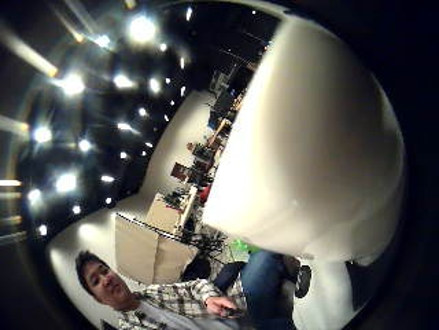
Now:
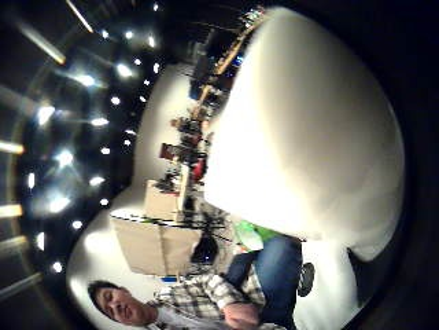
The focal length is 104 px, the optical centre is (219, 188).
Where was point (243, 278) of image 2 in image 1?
[229, 284]
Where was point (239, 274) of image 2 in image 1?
[225, 280]
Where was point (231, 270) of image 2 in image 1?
[219, 276]
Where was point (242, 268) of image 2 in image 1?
[229, 275]
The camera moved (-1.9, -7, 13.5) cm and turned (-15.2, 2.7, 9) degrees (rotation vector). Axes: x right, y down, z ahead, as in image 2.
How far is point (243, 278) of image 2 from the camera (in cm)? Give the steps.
Match in image 1: (229, 284)
Lens distortion: too large to triangulate
Depth ~ 36.8 cm
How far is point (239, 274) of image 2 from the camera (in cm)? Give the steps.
Match in image 1: (225, 280)
Lens distortion: too large to triangulate
Depth ~ 37.5 cm
